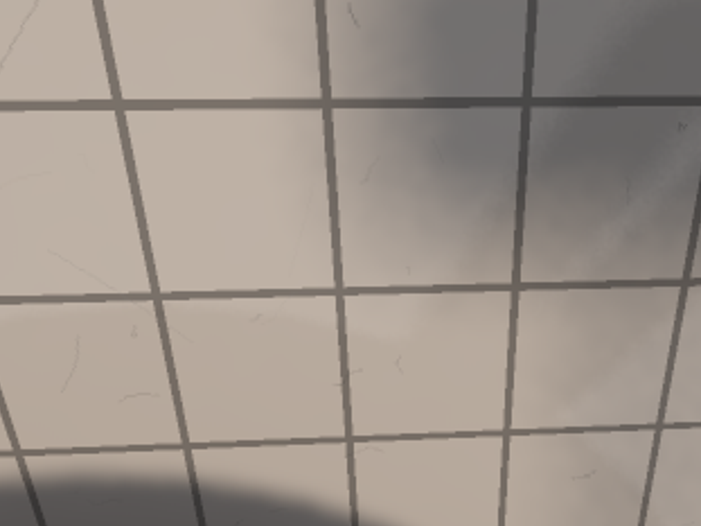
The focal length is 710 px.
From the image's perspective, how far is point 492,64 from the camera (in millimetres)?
97

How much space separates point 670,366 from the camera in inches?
4.39

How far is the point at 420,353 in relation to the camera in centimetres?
11.2

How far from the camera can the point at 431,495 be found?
0.400ft

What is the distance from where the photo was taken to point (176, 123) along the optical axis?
0.10m

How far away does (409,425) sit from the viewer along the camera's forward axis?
0.383 feet

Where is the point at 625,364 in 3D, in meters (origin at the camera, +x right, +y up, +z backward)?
(0.045, -0.017, -0.112)

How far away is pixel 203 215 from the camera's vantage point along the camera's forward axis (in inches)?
4.16

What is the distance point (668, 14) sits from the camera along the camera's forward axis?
9.4 cm

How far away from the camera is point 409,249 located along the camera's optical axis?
106 mm
